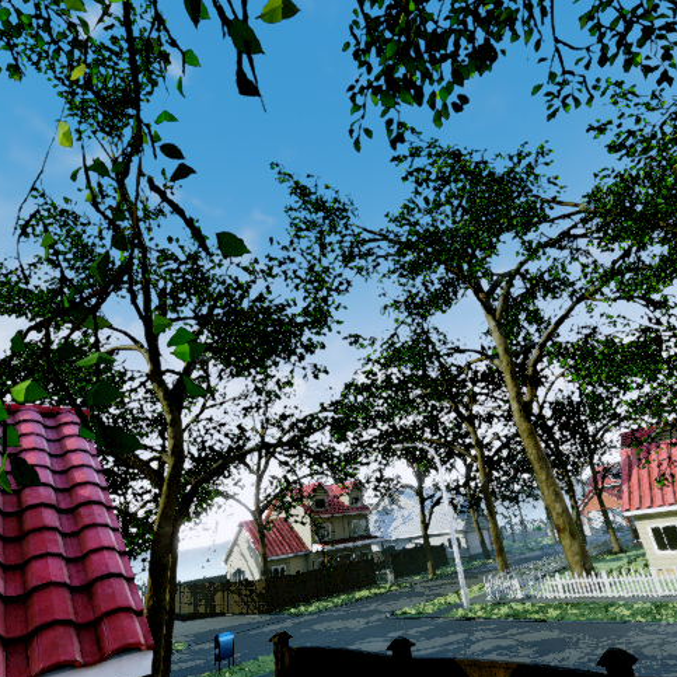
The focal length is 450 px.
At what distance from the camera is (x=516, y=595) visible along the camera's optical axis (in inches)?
940

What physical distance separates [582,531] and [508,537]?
32.0m

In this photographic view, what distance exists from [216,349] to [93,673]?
824 cm

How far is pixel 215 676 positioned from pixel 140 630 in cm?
1631

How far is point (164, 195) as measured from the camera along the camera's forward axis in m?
1.35

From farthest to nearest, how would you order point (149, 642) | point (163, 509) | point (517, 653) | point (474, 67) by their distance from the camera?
point (517, 653) > point (163, 509) > point (149, 642) > point (474, 67)

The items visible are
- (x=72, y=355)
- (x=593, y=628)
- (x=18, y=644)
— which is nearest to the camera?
(x=72, y=355)

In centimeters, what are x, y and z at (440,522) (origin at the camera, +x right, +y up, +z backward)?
(1252, -2205, -5428)

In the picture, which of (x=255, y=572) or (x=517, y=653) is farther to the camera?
(x=255, y=572)

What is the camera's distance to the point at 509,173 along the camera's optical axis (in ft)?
42.7

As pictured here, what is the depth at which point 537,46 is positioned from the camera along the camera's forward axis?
3.71 meters

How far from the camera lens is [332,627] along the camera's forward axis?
24.5 metres

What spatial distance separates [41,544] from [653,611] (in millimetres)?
21130

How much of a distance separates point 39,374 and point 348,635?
1985cm

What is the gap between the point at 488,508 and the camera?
33.1m

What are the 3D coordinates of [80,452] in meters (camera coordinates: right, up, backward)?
(-3.84, -1.68, -7.00)

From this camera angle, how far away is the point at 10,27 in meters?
7.62

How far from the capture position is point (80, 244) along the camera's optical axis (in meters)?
12.3

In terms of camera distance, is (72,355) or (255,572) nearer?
(72,355)

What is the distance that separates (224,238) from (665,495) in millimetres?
29452

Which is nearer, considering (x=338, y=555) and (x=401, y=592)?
(x=401, y=592)

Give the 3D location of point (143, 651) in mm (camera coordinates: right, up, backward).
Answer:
(-1881, -3036, -4583)

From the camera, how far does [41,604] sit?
4.55 meters
